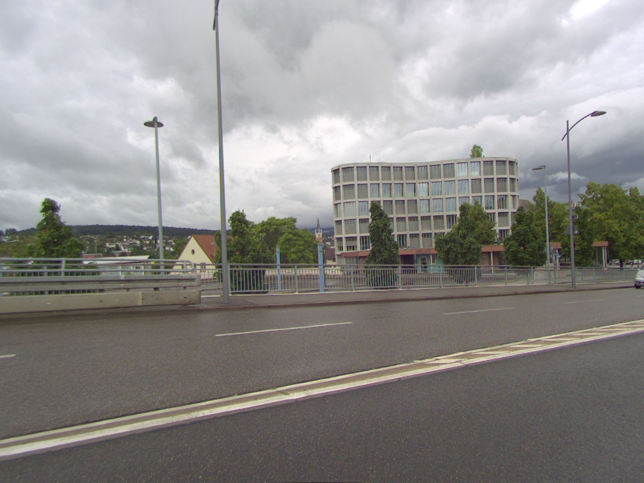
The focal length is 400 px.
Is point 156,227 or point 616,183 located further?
point 616,183

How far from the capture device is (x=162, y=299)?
9915mm

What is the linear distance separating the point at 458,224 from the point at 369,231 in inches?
239

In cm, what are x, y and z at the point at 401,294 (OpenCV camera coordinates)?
(281, 178, 1397)

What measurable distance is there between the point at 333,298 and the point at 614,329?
7.18m

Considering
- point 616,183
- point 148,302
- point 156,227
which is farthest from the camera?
point 616,183

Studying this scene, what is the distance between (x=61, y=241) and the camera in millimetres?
11263

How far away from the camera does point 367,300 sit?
1293cm

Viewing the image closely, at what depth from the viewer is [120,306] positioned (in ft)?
30.8

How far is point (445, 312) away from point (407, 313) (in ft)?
3.53

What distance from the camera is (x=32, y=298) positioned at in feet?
28.1

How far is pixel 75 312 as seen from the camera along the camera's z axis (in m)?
8.80

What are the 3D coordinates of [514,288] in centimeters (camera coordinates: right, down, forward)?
(845, 201, 1741)

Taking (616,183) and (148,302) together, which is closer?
(148,302)

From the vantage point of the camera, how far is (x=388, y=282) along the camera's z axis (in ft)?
54.2

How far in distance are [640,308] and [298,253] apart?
47770mm

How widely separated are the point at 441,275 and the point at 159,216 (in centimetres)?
1222

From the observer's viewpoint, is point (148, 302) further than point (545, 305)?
No

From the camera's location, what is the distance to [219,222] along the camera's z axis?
11.1 meters

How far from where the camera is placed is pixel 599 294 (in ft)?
51.5

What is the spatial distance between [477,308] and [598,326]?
3.31 m

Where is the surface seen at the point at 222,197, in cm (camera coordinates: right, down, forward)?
(-280, -117, 1113)

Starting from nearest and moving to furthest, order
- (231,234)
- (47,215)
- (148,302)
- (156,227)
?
1. (148,302)
2. (47,215)
3. (156,227)
4. (231,234)
